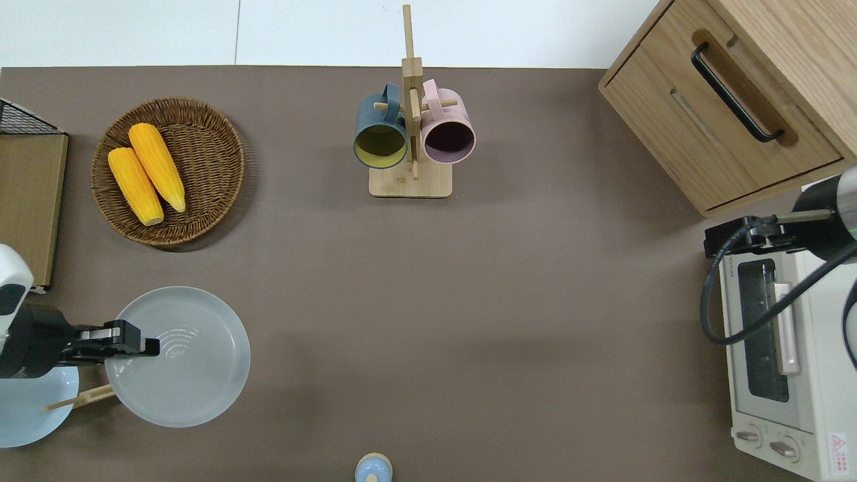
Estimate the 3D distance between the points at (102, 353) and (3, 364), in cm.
9.5
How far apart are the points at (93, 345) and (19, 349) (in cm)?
6.7
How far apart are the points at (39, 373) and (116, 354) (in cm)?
7.8
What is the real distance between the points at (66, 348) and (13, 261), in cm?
11.3
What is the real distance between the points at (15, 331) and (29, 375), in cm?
5.2
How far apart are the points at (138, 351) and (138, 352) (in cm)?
0.1
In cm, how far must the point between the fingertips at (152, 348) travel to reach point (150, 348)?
2.3
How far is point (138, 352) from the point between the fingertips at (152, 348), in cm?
2.9
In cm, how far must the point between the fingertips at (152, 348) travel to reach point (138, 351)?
2.9
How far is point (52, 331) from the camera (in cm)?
46.3
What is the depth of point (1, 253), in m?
0.42
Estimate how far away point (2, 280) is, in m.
0.41
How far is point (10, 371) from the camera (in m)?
0.44
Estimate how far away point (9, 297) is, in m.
0.41
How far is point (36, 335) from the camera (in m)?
0.45
